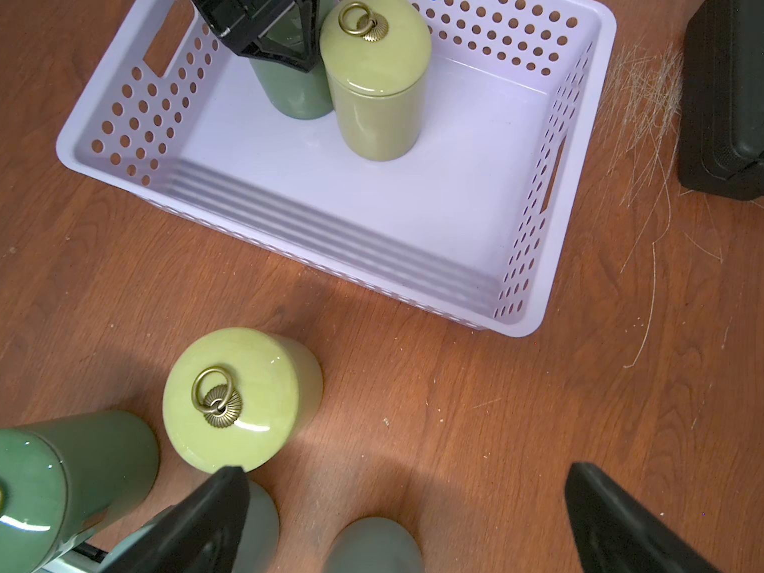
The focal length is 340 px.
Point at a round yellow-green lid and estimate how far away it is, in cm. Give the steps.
Position in the image: (380, 67)
Opposite edges: (320, 48), (430, 48)
Size in the image = 430 - 320 = 110 px
Physical size ≈ 7.7 cm
Depth = focal length · physical size / size in the image = 340 · 7.7 / 110 = 23.8 cm
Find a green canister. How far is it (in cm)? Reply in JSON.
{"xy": [43, 482], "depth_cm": 18.1}
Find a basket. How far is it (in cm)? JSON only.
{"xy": [442, 226], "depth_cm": 30.7}
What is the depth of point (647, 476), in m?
0.280
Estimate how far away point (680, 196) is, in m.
0.326
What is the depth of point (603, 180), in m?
0.324
